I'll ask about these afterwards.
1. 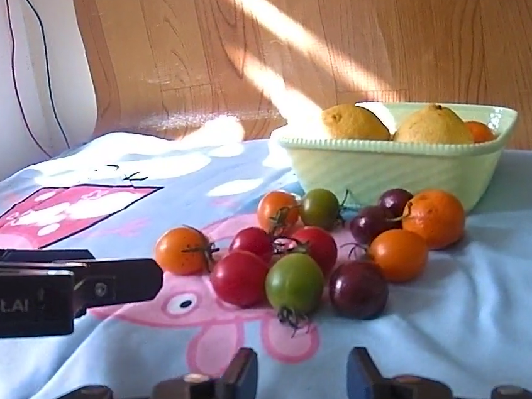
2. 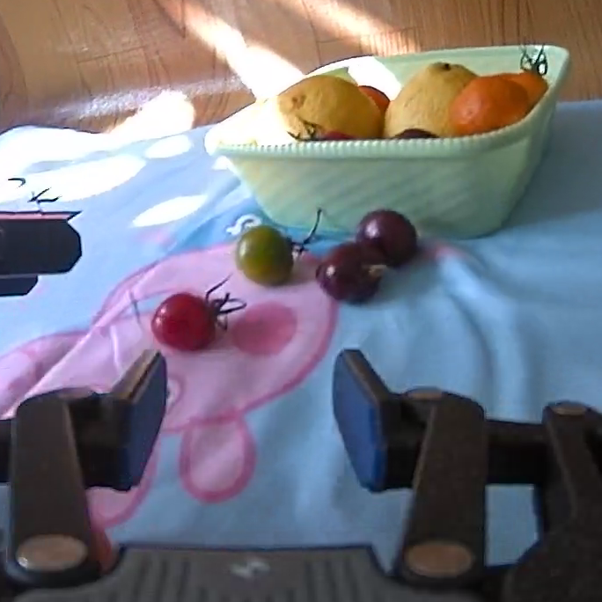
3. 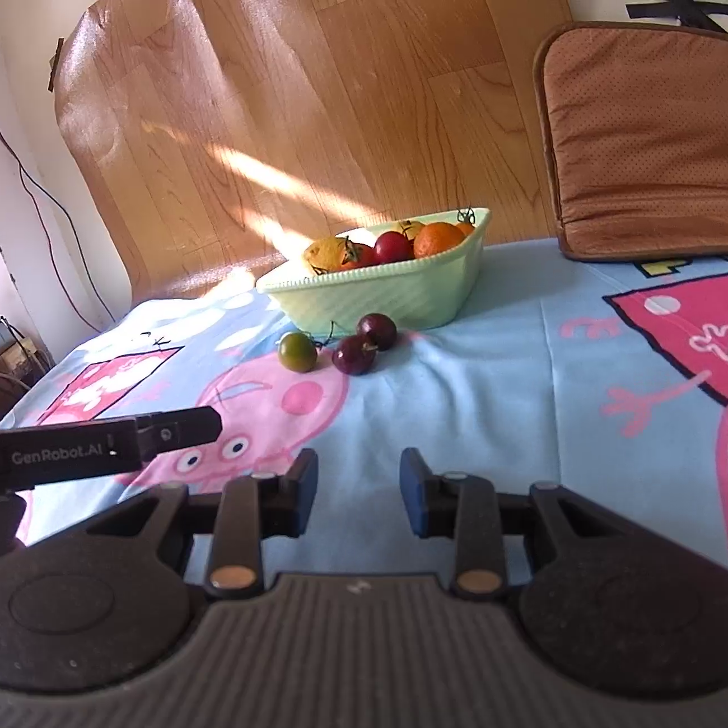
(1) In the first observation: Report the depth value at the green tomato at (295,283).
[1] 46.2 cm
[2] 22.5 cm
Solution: [2]
